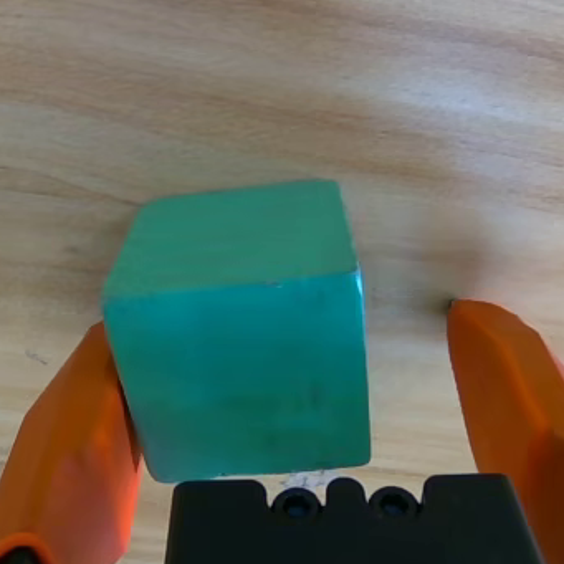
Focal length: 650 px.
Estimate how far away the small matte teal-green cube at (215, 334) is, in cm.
10.3
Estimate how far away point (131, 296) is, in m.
0.101
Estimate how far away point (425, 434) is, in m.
0.166
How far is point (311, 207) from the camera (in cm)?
11.9
